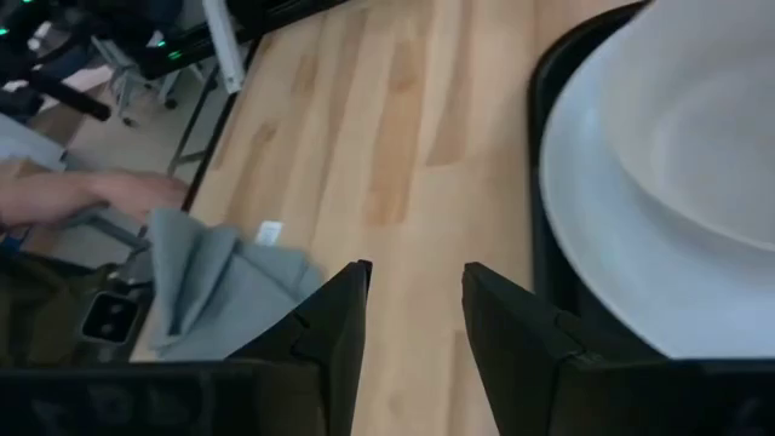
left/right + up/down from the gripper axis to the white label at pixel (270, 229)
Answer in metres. 0.119 metres left and 0.084 metres down.
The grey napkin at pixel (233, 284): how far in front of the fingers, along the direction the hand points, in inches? 7.9 inches.
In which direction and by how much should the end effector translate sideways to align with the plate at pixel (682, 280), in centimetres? 13.7 centimetres right.
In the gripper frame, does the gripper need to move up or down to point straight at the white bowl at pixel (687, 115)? Up.
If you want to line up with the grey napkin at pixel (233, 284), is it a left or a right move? Left.
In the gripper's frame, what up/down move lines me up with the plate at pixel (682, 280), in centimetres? 4.2 centimetres down.
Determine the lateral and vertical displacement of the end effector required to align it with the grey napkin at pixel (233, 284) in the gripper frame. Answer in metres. 0.143 metres left and 0.117 metres down.
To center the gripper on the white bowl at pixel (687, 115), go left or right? Right.
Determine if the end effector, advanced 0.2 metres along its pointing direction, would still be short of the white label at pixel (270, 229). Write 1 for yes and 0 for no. 1
